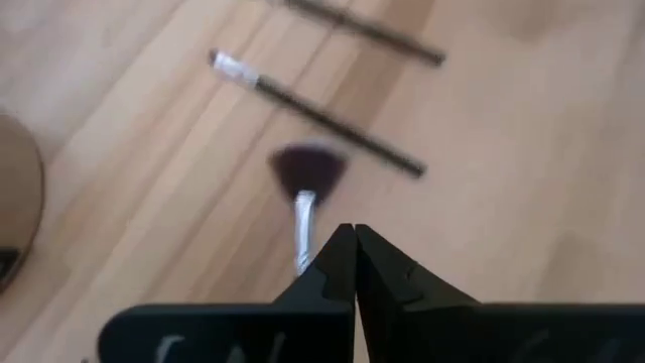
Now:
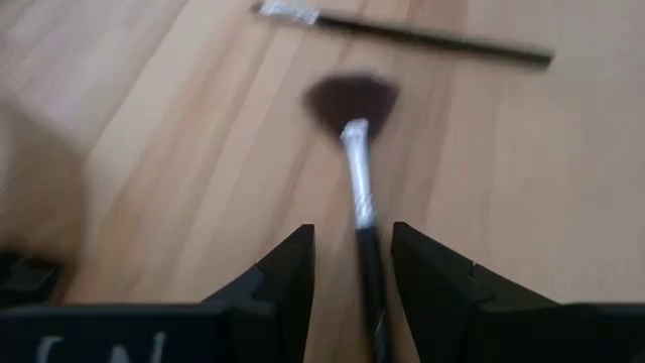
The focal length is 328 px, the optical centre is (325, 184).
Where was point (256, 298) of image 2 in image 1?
on the gripper
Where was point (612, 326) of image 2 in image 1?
on the gripper
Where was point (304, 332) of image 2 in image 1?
on the gripper
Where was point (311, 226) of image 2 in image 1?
on the gripper
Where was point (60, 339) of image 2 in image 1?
on the gripper
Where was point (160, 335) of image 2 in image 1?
on the gripper
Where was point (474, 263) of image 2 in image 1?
on the gripper
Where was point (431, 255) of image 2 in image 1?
on the gripper
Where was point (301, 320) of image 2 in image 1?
on the gripper
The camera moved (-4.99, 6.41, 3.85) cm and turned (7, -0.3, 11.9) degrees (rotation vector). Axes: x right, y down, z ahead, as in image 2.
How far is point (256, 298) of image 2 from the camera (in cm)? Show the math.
In image 1: it moves with the camera, so can't triangulate
Depth by eye: about 6.0 cm
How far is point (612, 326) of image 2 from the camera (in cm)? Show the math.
In image 1: it moves with the camera, so can't triangulate
Depth by eye: about 3.5 cm
